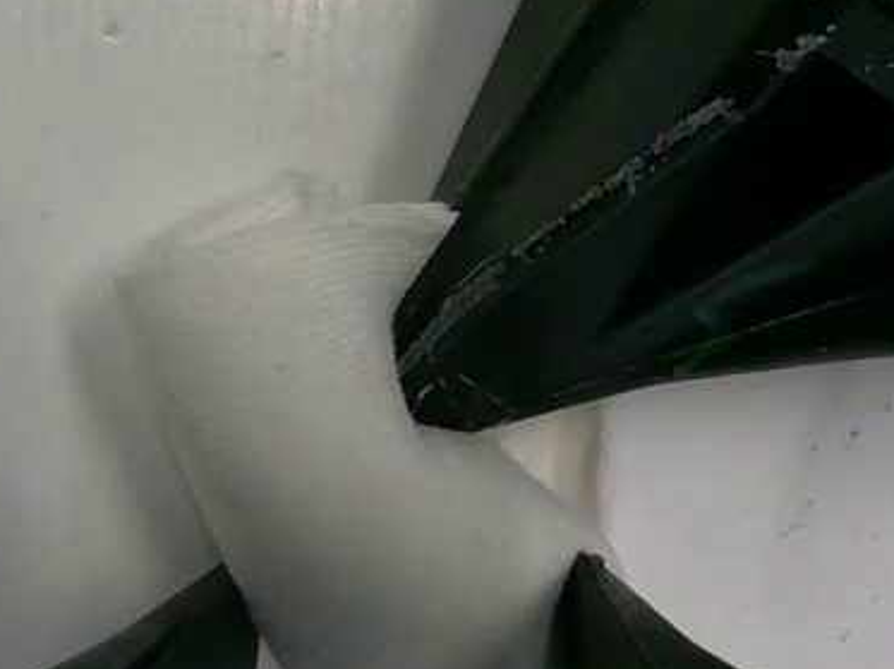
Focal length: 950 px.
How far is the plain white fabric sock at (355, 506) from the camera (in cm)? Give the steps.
Physical size ≈ 4.3 cm
Opposite edges: (228, 567), (492, 441)
Size in the image = √((492 - 228)² + (567 - 441)²) = 293 px
Depth = focal length · physical size / size in the image = 950 · 4.3 / 293 = 13.9 cm
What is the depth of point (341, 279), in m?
0.12
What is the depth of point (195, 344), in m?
0.12
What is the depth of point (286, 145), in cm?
13.4
